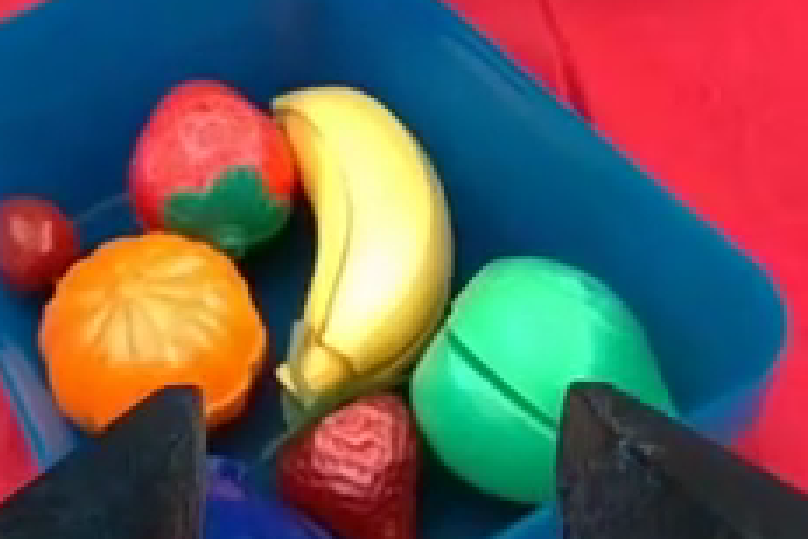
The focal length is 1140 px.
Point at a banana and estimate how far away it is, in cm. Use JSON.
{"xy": [372, 243], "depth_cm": 26.4}
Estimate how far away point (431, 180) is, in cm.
28.2
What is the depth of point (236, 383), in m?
0.26
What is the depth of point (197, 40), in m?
0.31
